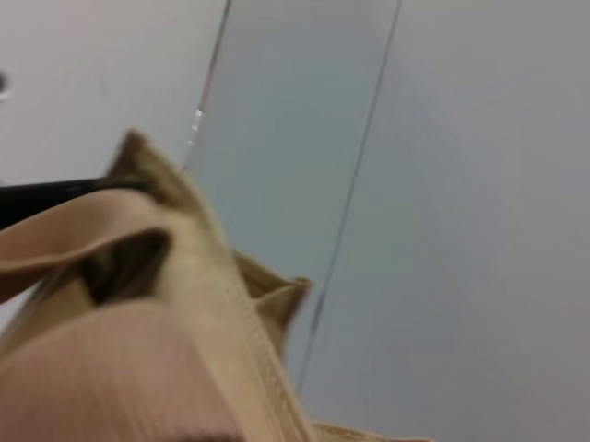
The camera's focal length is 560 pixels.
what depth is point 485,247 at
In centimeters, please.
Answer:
The camera sees point 485,247 at a depth of 53.8 centimeters.
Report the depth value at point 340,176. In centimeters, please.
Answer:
The distance from the camera to point 340,176 is 63.3 centimeters.
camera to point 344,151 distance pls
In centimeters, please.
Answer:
Point 344,151 lies at roughly 63.6 centimeters from the camera.
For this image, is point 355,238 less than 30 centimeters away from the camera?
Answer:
no
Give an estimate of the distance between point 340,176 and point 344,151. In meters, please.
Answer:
In the real scene, point 340,176 and point 344,151 are separated by 0.029 meters, point to point.
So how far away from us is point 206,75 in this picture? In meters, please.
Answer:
The z-distance from the camera to point 206,75 is 0.756 meters.
